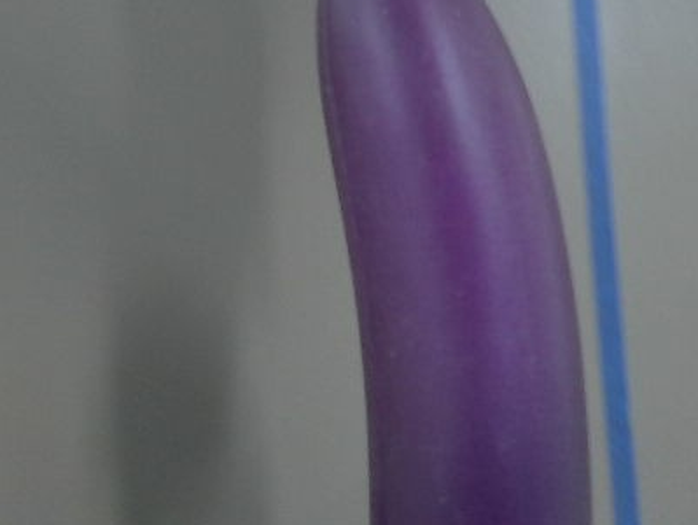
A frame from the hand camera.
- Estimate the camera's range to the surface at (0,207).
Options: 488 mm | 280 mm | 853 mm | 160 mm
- 280 mm
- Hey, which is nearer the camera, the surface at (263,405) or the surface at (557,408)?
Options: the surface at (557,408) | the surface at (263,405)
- the surface at (557,408)
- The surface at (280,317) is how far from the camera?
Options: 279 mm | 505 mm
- 279 mm
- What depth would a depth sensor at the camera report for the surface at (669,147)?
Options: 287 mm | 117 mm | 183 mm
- 287 mm
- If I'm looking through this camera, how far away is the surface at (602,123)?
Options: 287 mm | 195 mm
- 287 mm
